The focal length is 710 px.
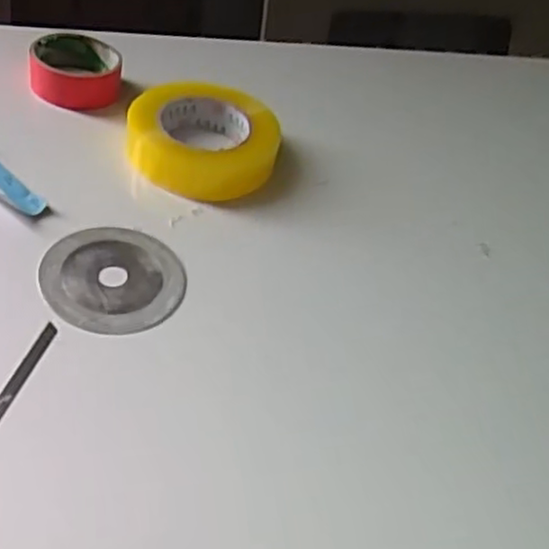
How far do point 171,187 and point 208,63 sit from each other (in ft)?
0.930

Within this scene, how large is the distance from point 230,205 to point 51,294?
172 mm

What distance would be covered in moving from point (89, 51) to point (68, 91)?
0.228 ft

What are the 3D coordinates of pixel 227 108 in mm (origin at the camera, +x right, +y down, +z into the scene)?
(-42, -145, 605)

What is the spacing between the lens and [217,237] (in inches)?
22.96

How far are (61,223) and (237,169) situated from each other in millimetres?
147

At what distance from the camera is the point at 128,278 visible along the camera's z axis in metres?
0.481

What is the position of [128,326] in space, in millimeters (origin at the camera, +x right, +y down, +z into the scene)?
(-95, 33, 451)

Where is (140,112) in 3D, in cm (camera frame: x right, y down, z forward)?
(-11.5, -13.9, 58.7)

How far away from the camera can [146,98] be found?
0.595 metres

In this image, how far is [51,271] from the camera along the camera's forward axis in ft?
1.534

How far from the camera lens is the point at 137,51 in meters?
0.757

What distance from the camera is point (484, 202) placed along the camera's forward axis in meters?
0.790

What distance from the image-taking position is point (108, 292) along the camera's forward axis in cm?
46.9

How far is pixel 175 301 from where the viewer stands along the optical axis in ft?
1.569

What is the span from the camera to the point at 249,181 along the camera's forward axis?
568 mm

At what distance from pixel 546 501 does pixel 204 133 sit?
0.470m
